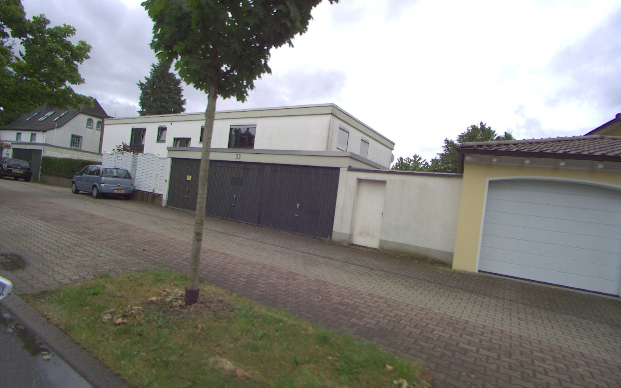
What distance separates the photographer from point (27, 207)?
10.2 meters

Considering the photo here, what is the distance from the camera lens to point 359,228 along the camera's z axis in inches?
394

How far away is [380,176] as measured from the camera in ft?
31.1

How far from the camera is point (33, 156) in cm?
2588

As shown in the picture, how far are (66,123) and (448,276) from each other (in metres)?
48.9

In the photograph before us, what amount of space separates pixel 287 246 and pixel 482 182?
198 inches

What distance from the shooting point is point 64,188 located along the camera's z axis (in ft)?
63.8

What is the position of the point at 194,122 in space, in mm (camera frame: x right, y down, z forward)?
(-8962, -5938, 24389)

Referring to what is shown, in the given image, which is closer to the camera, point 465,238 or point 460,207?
point 465,238

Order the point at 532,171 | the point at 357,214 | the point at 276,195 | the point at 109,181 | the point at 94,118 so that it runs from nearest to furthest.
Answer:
the point at 532,171, the point at 357,214, the point at 276,195, the point at 109,181, the point at 94,118

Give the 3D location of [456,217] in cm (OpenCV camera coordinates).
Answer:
(376, 37, 830)

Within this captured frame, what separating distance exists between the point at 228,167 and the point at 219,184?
0.84m

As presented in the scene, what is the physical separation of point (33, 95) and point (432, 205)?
639 inches

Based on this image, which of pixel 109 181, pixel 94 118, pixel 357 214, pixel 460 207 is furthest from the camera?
pixel 94 118

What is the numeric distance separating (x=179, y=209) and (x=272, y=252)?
900 cm

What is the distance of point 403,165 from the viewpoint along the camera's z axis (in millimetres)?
44072

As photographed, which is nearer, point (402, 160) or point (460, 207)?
point (460, 207)

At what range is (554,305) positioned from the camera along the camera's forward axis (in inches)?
221

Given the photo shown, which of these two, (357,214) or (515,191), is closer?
(515,191)

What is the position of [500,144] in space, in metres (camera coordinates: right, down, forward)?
(4.53, -1.35, 7.66)

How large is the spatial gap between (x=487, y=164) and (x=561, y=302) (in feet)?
10.2

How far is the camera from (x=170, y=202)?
50.2 feet

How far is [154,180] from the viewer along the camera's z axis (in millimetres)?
16389
